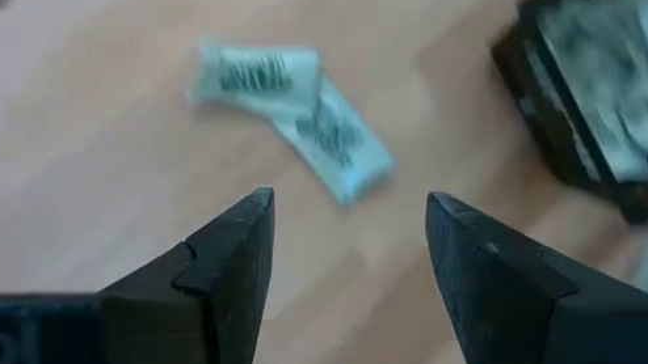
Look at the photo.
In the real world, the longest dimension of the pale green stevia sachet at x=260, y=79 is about six centimetres.
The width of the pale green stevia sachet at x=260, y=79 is three centimetres.
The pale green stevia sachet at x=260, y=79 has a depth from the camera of twenty centimetres.
